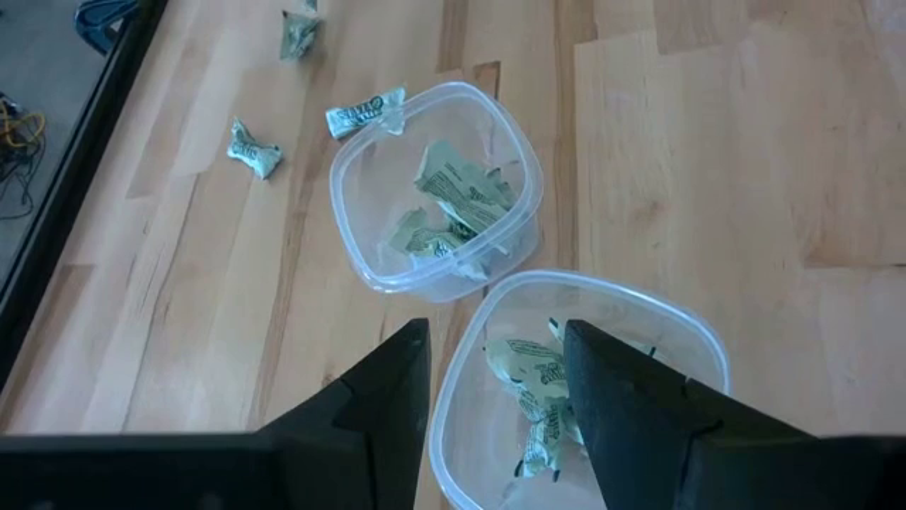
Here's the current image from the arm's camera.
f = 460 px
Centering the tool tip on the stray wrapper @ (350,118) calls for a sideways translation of 7.8 centimetres left.
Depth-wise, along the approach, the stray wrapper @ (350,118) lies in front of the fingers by 20.4 centimetres.
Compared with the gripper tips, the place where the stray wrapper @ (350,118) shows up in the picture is higher.
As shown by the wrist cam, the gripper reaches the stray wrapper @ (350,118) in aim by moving up.
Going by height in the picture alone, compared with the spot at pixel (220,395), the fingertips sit higher.
